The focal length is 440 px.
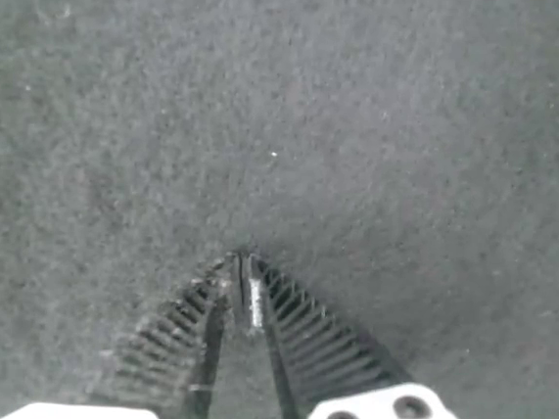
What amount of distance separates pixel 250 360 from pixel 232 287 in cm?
2.7

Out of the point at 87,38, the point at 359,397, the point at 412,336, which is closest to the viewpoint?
the point at 359,397

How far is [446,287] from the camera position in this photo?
0.418 ft

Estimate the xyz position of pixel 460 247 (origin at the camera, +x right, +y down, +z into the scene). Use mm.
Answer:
(50, 10, 125)

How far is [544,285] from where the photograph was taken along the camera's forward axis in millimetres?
129

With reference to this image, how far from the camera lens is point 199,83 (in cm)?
10.9

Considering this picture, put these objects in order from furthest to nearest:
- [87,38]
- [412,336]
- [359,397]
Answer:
[412,336], [87,38], [359,397]

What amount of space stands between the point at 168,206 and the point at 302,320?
4.6 cm

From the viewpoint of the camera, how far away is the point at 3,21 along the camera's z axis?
0.103 m

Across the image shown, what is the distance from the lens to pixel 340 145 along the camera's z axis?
4.54 inches

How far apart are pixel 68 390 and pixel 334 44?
0.390 ft

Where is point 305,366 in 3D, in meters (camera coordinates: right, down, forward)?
(0.005, 0.031, 0.088)

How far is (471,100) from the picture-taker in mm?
115

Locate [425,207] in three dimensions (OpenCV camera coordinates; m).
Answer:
(0.040, -0.001, 0.121)

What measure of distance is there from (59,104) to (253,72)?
48mm

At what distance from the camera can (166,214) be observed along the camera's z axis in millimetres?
117

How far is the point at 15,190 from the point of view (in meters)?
0.113

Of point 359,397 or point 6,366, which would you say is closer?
point 359,397

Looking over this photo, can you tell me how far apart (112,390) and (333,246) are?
6.5 cm

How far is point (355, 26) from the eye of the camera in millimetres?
109

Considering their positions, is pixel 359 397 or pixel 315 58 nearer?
pixel 359 397

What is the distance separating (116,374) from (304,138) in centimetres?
6.9
